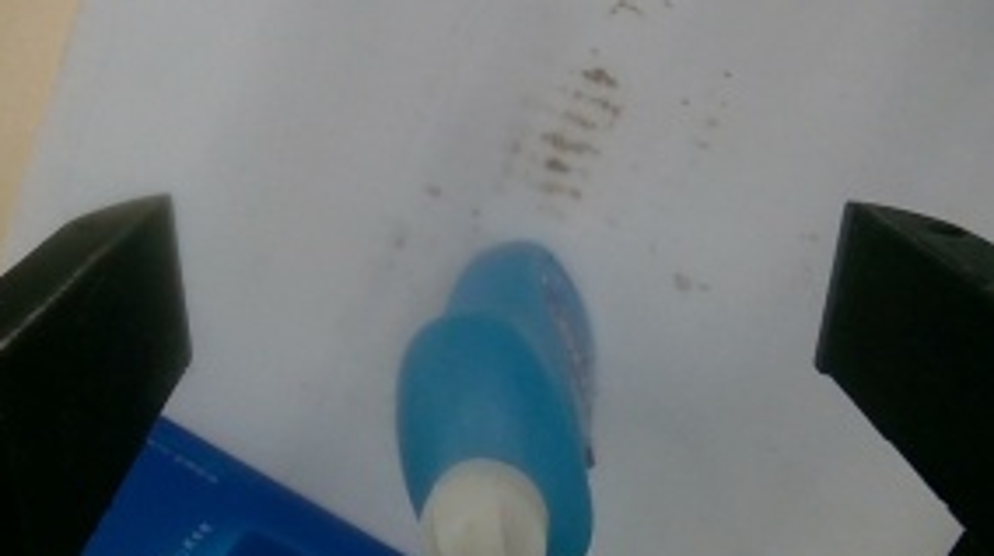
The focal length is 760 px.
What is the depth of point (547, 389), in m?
0.223
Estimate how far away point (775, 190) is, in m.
0.343
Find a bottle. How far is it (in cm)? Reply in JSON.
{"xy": [495, 365], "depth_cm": 22.2}
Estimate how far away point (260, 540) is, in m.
0.366
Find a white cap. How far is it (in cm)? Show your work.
Pixel: (484, 515)
Endpoints: (428, 542), (544, 542)
Span in pixels = 544 - 428 = 116 px
Real span ≈ 2.9 cm
Depth = focal length × real span / span in pixels = 760 × 2.9 / 116 = 19.0 cm
